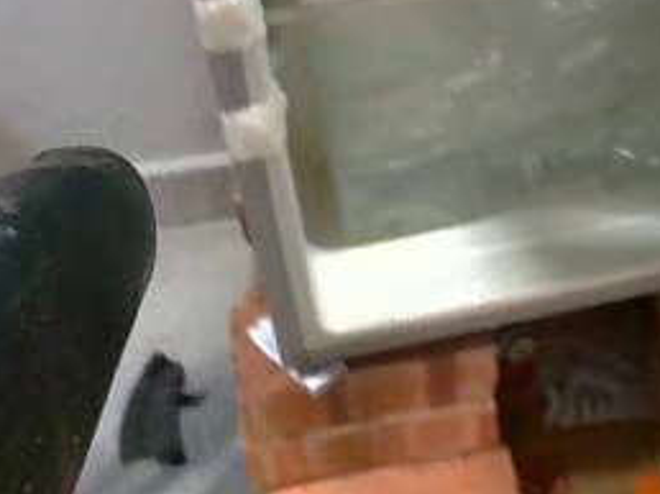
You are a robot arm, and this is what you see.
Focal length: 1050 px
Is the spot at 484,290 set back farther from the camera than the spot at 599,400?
Nope
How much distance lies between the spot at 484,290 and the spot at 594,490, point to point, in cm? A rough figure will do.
Around 25 centimetres
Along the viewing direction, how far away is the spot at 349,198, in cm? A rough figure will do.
Around 80 centimetres
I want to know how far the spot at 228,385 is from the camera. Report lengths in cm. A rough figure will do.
Around 105 centimetres
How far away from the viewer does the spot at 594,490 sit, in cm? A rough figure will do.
Around 91 centimetres
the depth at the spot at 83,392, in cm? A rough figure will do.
Around 9 centimetres
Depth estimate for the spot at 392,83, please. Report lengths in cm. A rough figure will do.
Around 73 centimetres
